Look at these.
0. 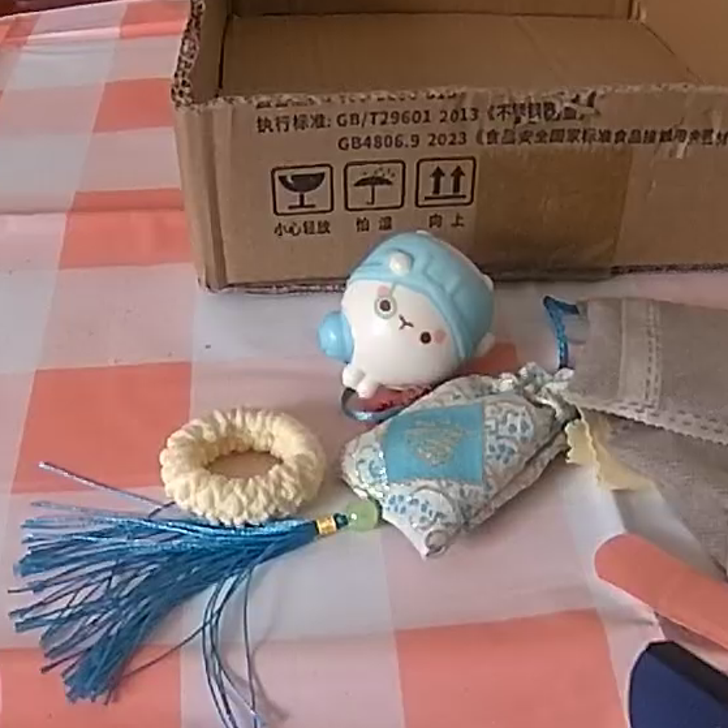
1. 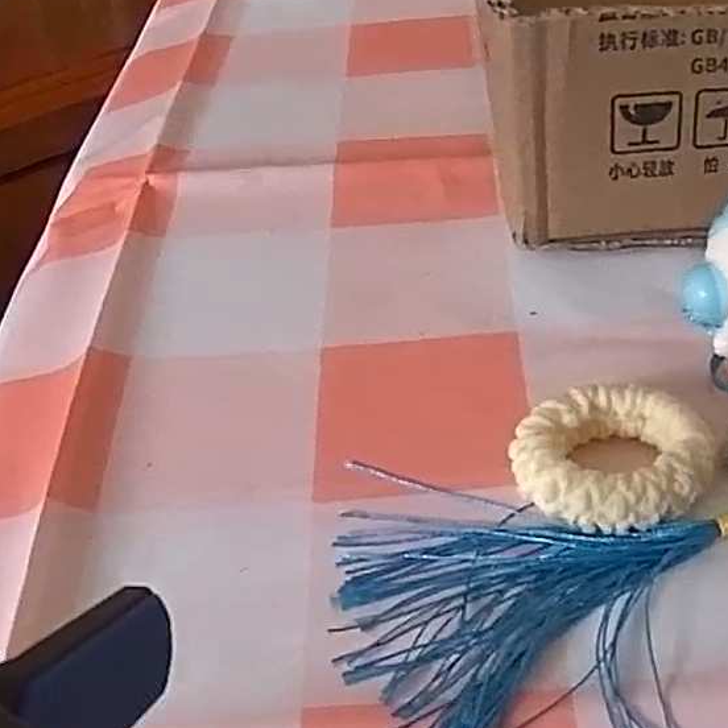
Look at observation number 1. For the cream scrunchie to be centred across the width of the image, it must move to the left.
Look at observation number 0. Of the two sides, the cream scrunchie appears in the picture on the left.
